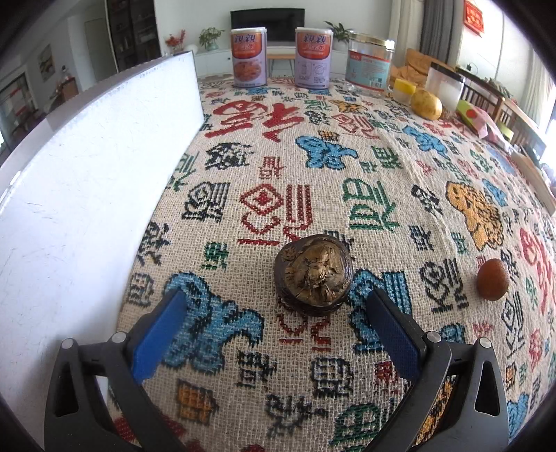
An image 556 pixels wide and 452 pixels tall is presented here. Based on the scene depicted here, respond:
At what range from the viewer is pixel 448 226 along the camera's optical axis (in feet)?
0.455

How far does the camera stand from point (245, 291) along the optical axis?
0.115 meters

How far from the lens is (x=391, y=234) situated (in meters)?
0.136

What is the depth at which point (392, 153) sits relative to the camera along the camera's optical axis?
19.5cm

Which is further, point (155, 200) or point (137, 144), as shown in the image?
point (155, 200)

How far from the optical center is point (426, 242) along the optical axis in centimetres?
13.1

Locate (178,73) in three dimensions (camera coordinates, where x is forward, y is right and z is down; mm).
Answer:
(147, -92, -148)

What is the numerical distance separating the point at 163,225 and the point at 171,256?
1.17 inches

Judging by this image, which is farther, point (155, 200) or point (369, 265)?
point (155, 200)

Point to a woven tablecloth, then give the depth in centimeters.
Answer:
[313, 167], 17.8 centimeters

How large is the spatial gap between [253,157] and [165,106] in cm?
9.4

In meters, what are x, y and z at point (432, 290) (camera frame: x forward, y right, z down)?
(0.109, 0.103, 0.039)

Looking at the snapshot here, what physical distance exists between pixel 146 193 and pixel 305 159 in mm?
137

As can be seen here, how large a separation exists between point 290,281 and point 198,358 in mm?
64

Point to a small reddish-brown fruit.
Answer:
(492, 279)

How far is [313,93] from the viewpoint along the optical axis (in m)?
0.302

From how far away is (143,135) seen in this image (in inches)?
4.82

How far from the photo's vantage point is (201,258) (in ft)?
0.417

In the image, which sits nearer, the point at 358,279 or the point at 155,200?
the point at 358,279
